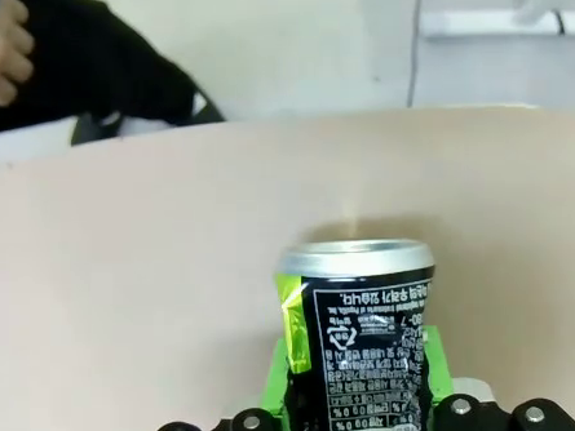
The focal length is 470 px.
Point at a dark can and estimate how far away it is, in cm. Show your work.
Pixel: (353, 294)
Edge pixels: (294, 380), (427, 375)
Apparent size = √((427 − 294)² + (380 − 375)²) = 133 px
True size ≈ 3.6 cm
Depth = focal length × true size / apparent size = 470 × 3.6 / 133 = 12.7 cm
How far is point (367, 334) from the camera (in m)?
0.120
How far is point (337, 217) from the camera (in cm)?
15.3
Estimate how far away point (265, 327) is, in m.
0.159
